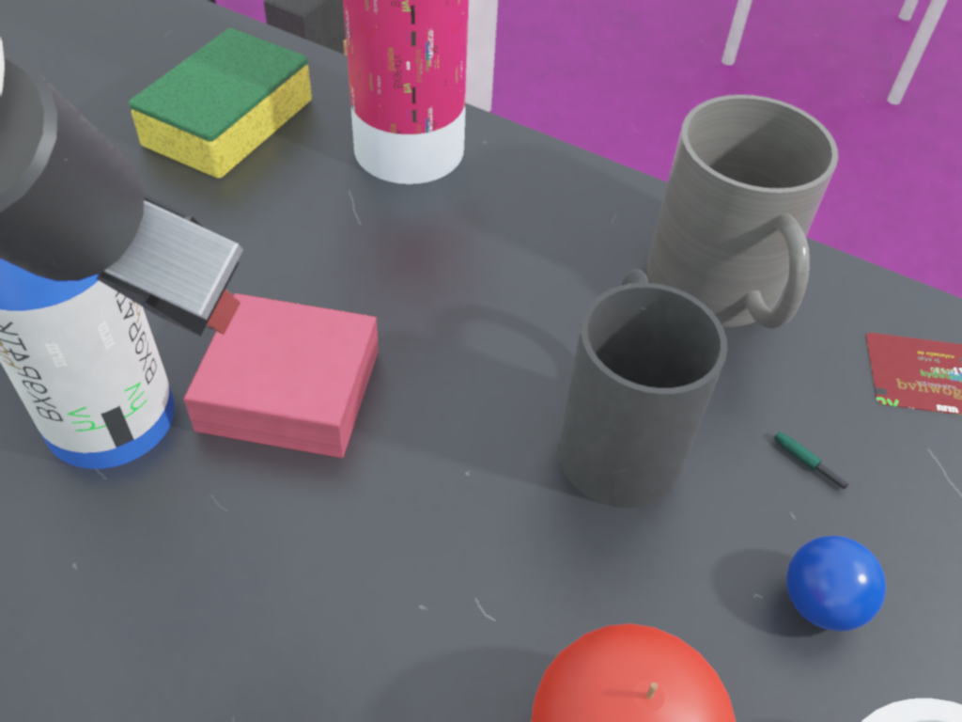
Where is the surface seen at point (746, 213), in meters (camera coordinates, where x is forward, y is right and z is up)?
(0.492, 0.140, 0.077)

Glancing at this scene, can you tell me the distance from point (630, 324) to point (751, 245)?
9.6 centimetres

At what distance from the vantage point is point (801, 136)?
53.0 cm

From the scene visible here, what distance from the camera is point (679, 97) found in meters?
2.086

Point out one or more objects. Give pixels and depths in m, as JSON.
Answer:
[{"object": "ball", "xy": [836, 583], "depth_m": 0.413}, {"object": "plug", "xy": [807, 458], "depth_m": 0.494}]

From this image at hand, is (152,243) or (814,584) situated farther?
(814,584)

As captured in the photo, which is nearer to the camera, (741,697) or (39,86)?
(39,86)

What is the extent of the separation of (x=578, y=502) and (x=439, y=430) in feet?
0.275

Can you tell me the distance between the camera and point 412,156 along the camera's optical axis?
0.612 meters

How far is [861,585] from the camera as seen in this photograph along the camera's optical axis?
16.20 inches

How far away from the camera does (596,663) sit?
13.98 inches

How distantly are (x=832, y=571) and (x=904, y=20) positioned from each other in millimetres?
2323

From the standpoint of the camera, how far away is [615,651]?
35.7 cm

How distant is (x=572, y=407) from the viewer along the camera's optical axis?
453 millimetres

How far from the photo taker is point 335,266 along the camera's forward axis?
1.892 ft

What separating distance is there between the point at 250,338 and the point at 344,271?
0.096m

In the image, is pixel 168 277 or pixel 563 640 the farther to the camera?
pixel 563 640

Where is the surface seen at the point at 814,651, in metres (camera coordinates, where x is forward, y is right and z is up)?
(0.434, 0.154, -0.134)
